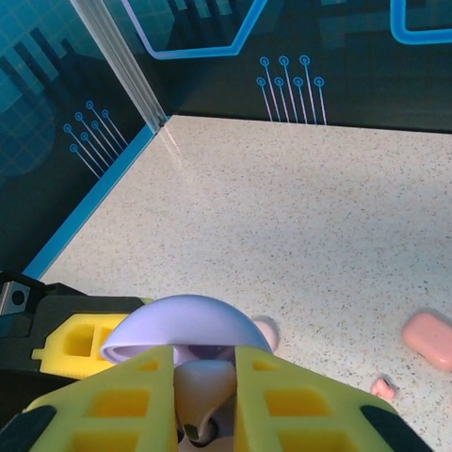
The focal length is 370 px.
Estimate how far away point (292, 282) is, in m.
0.502
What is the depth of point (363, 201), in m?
0.533
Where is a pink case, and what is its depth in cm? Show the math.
Position in the image: (427, 334)
Opposite edges: (424, 357), (448, 325)
Size in pixels = sqrt((448 - 424)^2 + (357 - 325)^2) = 40 px
Real size: about 4.2 cm
Depth = focal length * real size / size in pixels = 370 * 4.2 / 40 = 38.9 cm
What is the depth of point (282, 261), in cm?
52.7
